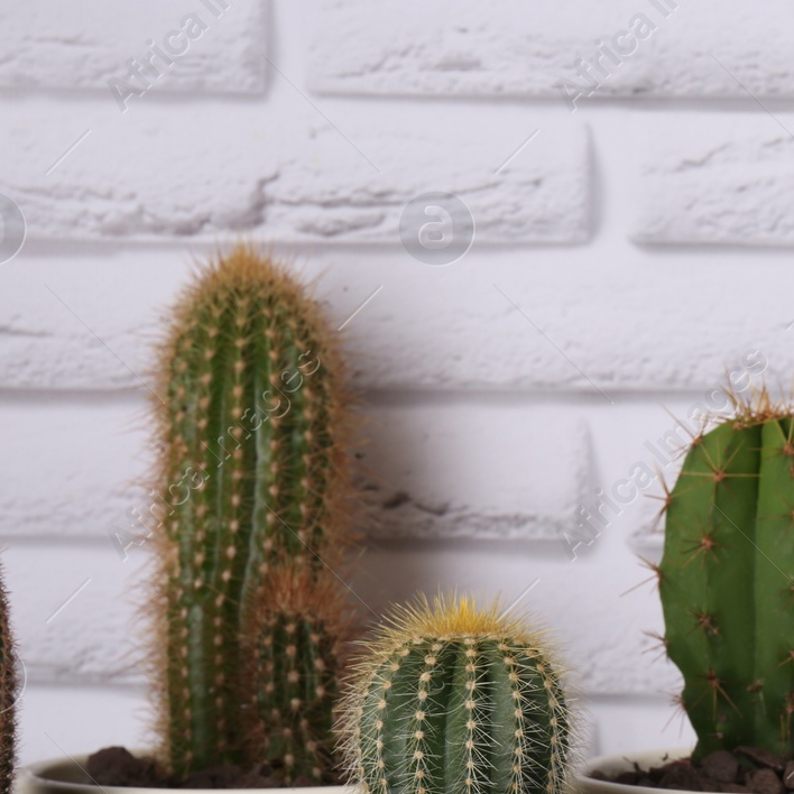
- For the spot at pixel (638, 160) and the spot at pixel (444, 695), whose distance to the camera is larger? Return JSON.
- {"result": "spot at pixel (638, 160)"}
- The painted white brick seen at (640, 35) is how far from the camera? In meters, please. Return JSON.
- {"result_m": 0.621}
- Quick one: depth of the tall columnar cactus seen at (239, 489)? In meters, please. Return JSON.
- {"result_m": 0.563}
- Using depth, how far is the painted white brick seen at (640, 35) from the spot at pixel (710, 228)? In meters, please. Return JSON.
- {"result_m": 0.060}
- From the camera, how far is the spot at pixel (393, 362)? In meters, please. Return JSON.
- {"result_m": 0.624}
- I'd like the distance from the camera to the spot at pixel (710, 228). In meters, please. Return JSON.
- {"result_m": 0.620}
